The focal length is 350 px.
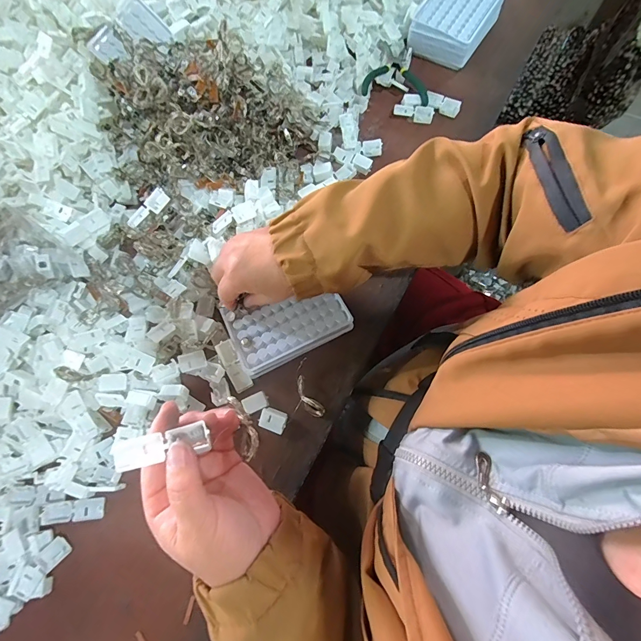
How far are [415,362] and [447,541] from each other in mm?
201

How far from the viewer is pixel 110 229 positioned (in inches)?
16.34

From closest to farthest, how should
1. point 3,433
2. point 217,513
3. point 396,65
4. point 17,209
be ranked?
point 217,513 < point 3,433 < point 17,209 < point 396,65

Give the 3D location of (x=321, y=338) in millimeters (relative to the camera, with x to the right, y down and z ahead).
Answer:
(1, 19, 381)

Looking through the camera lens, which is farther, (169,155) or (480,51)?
(480,51)

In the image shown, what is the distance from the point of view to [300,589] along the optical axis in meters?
0.24

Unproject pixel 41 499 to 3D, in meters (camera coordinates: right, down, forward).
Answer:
(-0.289, 0.185, 0.359)

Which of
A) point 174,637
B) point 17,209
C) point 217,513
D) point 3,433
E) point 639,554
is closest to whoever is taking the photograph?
point 639,554

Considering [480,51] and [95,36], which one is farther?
[480,51]

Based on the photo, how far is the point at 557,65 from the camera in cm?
93.0

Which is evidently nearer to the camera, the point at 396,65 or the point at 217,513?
the point at 217,513

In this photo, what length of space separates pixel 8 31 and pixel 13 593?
0.63 meters

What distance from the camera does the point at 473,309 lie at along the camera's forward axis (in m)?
0.55

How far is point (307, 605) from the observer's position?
0.782 ft

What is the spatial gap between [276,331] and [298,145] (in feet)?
0.92

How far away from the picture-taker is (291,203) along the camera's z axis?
0.43 meters

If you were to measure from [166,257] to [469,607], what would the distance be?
16.29 inches

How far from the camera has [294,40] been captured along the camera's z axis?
0.54 meters

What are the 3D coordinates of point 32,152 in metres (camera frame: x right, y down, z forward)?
(-0.348, -0.204, 0.420)

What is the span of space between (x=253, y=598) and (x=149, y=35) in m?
0.64

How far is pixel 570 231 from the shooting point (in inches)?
9.40

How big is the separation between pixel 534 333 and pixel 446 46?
1.696 ft

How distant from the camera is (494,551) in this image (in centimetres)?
19.9
